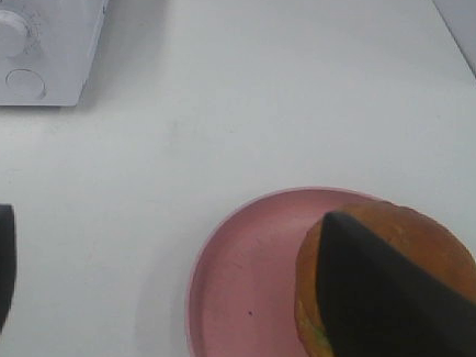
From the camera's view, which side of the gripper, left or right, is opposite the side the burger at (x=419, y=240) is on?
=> left
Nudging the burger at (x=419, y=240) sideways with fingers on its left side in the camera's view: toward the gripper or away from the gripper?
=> away from the gripper
